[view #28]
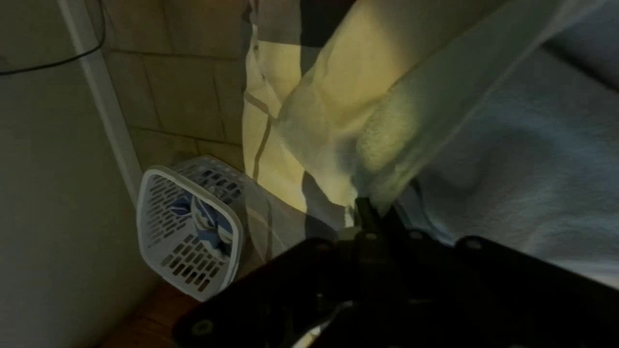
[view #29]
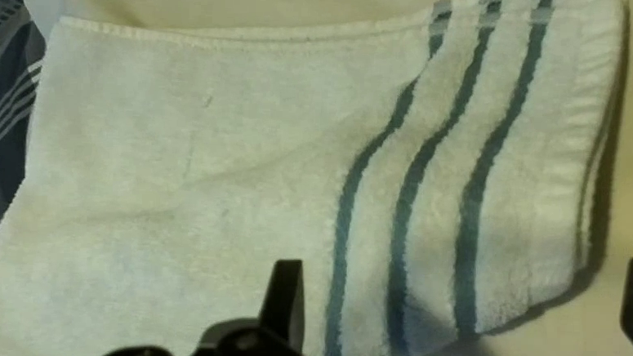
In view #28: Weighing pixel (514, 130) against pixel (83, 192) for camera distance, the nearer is pixel (514, 130).
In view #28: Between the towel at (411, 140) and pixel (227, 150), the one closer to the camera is the towel at (411, 140).
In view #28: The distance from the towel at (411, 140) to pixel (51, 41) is 1.53 m.
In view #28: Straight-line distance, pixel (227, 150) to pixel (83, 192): 0.58 m.
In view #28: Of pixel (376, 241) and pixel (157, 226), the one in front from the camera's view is pixel (376, 241).
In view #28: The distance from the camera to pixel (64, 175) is 1.32 m.
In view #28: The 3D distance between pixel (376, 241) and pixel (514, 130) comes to 0.09 m.
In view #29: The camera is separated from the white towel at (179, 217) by 0.29 m.
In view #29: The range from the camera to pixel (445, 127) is 0.24 m.
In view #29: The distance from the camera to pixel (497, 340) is 0.21 m.
